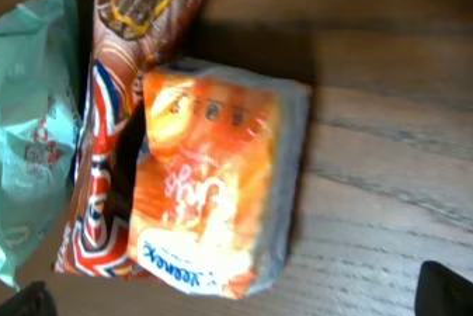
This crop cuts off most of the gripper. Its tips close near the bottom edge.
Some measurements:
The green packet located at (13, 77): still ahead of the fingertips after they advance 20 centimetres in the direction they face? (Y/N)
N
What's the planar correction from the current tool axis to the green packet located at (13, 77)? (Unit: cm)
I'd say 6.9 centimetres left and 3.0 centimetres up.
